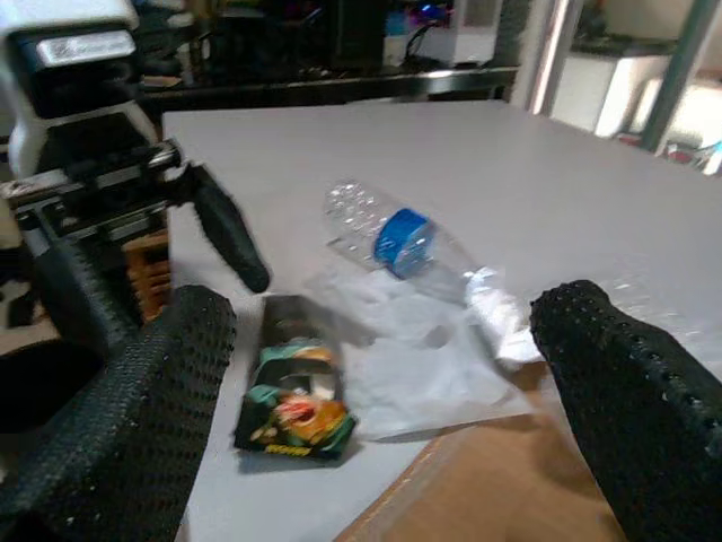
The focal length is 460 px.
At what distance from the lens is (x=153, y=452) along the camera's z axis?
0.203 feet

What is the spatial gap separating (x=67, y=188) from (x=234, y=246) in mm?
74

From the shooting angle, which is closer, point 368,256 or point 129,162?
point 129,162

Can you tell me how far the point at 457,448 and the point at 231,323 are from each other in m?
0.143

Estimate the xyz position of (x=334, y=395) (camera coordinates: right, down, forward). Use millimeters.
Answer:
(-12, 60, 205)

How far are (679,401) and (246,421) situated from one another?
0.553 feet

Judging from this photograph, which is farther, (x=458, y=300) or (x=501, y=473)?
(x=458, y=300)

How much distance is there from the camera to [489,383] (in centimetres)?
22.7

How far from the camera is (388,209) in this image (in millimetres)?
366

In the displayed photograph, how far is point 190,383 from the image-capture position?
0.245ft

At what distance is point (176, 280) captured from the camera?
316mm

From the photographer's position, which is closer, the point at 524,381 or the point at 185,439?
the point at 185,439

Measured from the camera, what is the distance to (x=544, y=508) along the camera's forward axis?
178mm

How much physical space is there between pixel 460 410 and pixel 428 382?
0.022 metres

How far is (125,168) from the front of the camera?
0.680 feet

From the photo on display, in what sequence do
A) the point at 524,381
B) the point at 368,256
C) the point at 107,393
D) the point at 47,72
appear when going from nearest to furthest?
the point at 107,393 < the point at 47,72 < the point at 524,381 < the point at 368,256

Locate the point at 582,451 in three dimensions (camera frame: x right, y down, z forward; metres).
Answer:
(0.042, 0.035, 0.083)

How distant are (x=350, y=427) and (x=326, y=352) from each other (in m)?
0.041

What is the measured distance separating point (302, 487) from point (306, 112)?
694 millimetres

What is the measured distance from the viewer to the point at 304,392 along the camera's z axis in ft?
0.663

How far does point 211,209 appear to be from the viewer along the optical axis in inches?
8.59

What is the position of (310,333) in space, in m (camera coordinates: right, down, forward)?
(-0.026, 0.037, 0.241)

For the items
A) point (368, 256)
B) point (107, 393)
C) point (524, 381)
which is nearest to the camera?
point (107, 393)
